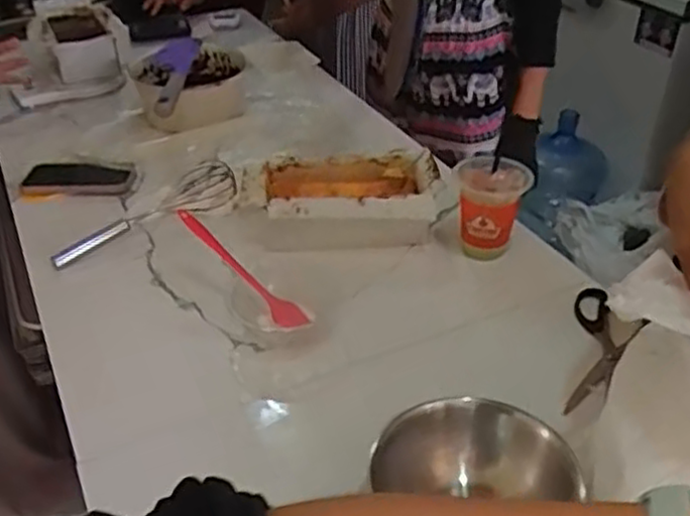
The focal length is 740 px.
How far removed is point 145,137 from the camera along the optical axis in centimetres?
119.7

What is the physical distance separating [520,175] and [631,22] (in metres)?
1.337

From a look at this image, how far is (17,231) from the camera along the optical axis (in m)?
1.064

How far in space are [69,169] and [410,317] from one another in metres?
0.579

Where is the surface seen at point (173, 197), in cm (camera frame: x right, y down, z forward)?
(-23.3, -8.3, 99.7)

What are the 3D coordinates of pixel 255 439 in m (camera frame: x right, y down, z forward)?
(-0.089, 0.181, 0.733)

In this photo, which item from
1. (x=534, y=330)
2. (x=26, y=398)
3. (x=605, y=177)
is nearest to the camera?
(x=534, y=330)

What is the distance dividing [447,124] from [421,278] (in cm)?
50.6

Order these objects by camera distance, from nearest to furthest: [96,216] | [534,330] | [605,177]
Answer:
[534,330]
[96,216]
[605,177]

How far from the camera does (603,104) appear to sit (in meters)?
2.030

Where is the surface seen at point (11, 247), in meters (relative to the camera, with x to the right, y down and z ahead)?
(-0.492, -0.016, 1.088)

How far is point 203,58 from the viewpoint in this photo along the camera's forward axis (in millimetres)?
1264

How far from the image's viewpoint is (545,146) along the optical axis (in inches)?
83.37

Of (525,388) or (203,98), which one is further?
(203,98)

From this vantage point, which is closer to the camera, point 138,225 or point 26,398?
point 138,225

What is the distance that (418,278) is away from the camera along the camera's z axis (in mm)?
884

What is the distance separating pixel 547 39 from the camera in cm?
121.8

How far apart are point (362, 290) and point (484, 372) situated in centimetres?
18.8

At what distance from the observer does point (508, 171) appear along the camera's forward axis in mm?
870

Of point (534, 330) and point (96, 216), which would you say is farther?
point (96, 216)

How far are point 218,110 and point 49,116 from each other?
0.318 metres

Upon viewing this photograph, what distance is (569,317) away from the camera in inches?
31.54

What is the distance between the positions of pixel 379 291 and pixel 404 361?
124mm
